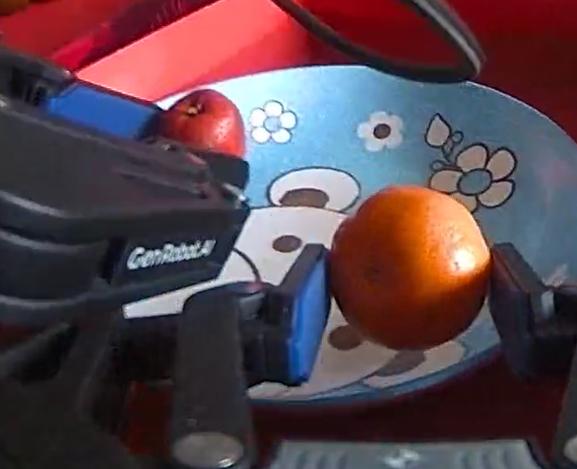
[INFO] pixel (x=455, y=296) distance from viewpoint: 13.0 centimetres
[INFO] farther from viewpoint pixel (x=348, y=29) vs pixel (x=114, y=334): Pixel (x=348, y=29)
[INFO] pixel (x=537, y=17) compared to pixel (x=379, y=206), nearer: Pixel (x=379, y=206)
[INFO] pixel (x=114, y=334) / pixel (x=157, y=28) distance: 25.8 centimetres
